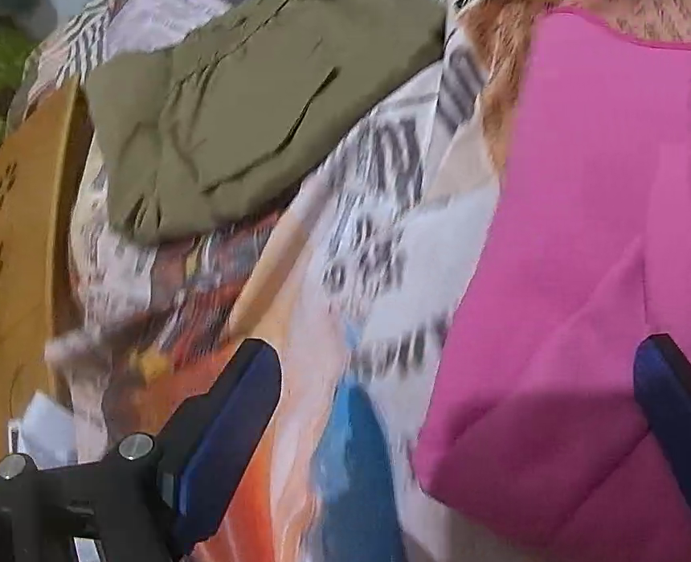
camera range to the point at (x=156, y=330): 29.0 cm
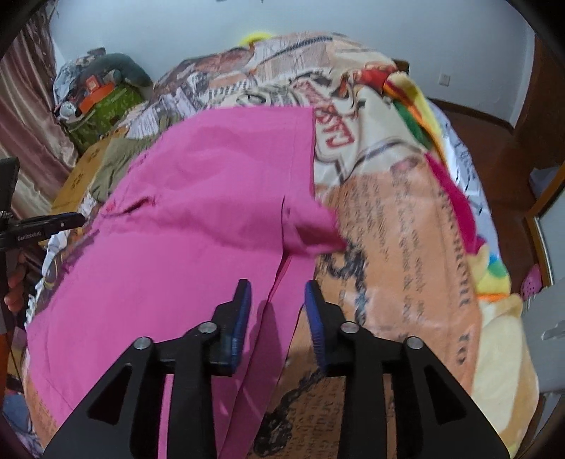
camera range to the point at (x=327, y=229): 17.6 cm
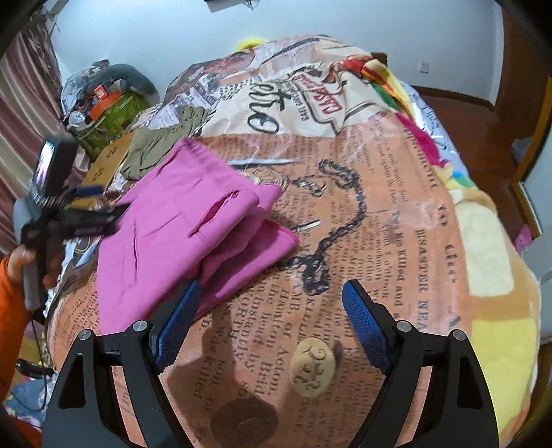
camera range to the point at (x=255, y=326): 12.7 cm
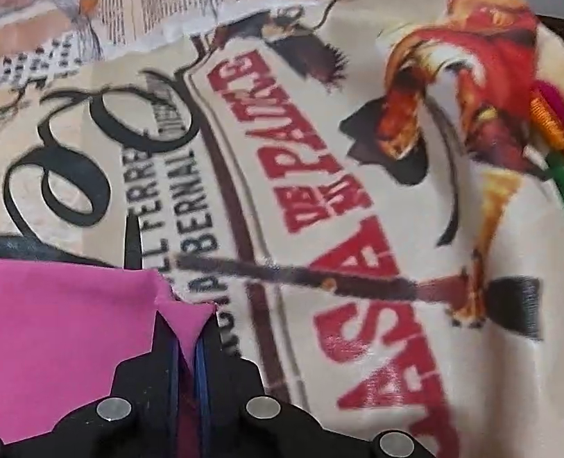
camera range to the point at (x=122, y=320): 12.4 cm
